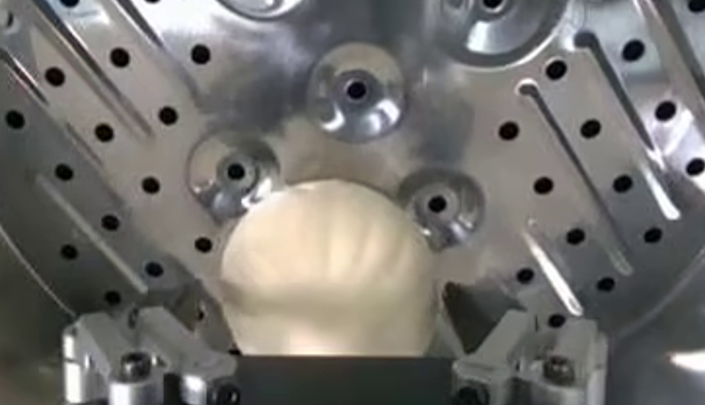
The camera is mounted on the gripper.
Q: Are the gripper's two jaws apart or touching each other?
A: Apart.
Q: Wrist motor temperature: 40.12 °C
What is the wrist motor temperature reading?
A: 40.12 °C
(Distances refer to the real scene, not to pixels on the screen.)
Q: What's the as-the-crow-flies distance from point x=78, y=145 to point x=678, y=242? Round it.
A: I get 21 centimetres.
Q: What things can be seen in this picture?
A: A perforated metal surface, a pale rounded object and a gripper.
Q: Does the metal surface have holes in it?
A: Yes, it has many small round holes.
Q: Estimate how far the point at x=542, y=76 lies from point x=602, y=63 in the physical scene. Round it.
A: About 2 centimetres apart.
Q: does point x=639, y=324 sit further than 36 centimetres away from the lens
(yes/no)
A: no
